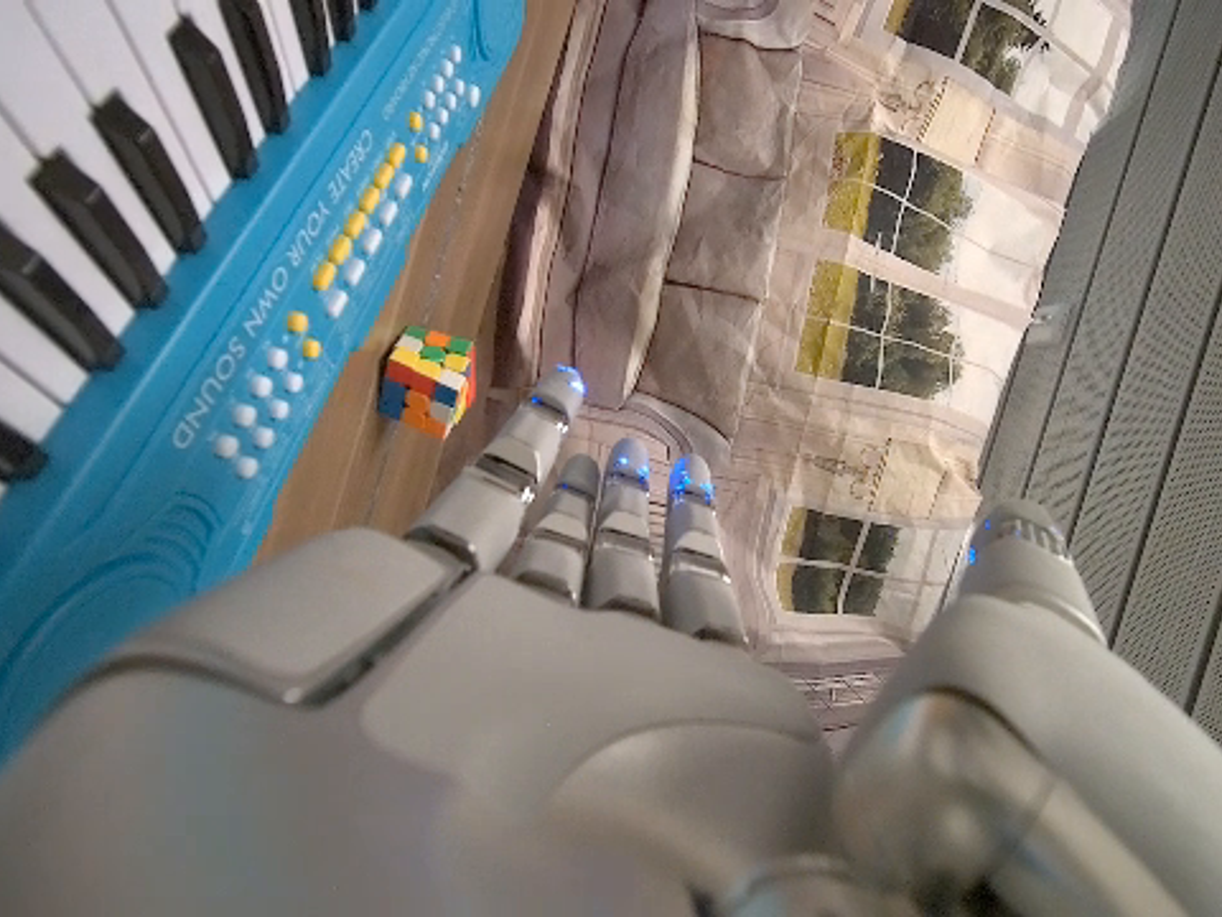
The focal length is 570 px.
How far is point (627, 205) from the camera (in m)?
0.823
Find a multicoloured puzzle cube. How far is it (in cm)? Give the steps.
Pixel: (428, 383)
Edge pixels: (413, 424), (448, 337)
Size in pixels = √((448 − 413)² + (424 − 337)²) = 94 px
True size ≈ 7.2 cm
Distance from the camera = focal length × true size ÷ size in pixels = 570 × 7.2 ÷ 94 = 43.7 cm
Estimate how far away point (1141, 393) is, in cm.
150.8
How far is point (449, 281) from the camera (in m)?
0.560
